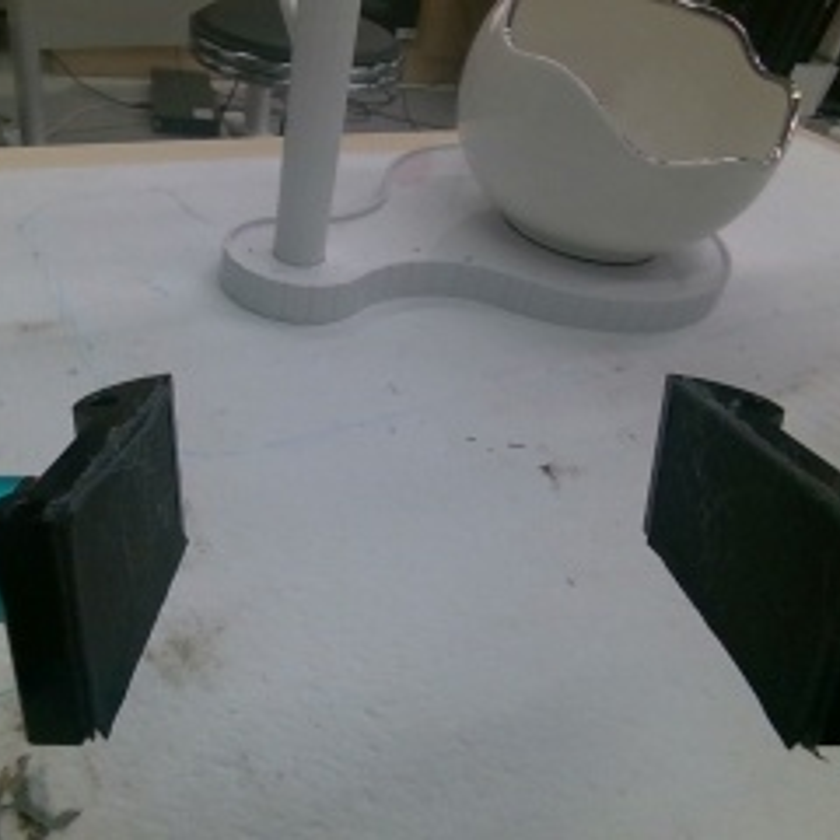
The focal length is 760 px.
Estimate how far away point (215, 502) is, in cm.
20.8
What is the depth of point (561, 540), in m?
0.217
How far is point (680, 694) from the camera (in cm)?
18.3
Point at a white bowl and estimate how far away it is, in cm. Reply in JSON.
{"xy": [624, 148], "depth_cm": 27.1}
